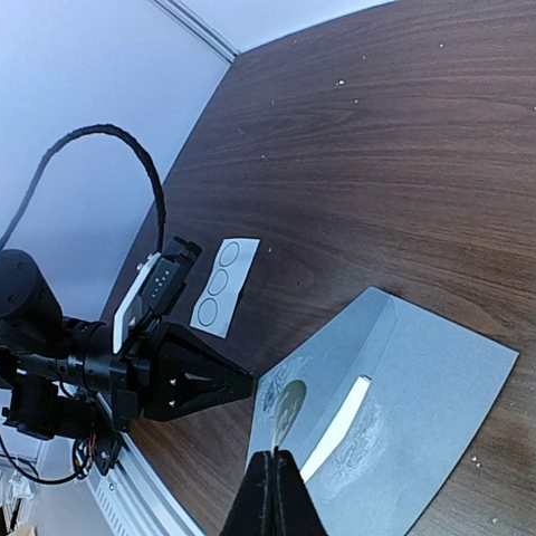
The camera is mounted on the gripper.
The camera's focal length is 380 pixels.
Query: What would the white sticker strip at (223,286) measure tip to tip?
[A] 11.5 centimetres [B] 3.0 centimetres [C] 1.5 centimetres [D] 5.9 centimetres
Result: [A]
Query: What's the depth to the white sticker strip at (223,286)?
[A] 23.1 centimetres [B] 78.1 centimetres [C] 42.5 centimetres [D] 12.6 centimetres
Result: [C]
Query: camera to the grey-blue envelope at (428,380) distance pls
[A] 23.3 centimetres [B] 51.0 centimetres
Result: [A]
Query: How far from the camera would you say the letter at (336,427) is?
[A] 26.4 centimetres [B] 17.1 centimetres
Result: [A]
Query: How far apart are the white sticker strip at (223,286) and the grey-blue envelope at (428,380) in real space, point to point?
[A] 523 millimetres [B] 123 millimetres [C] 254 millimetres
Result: [C]
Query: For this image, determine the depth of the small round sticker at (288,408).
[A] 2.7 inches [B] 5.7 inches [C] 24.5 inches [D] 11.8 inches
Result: [D]
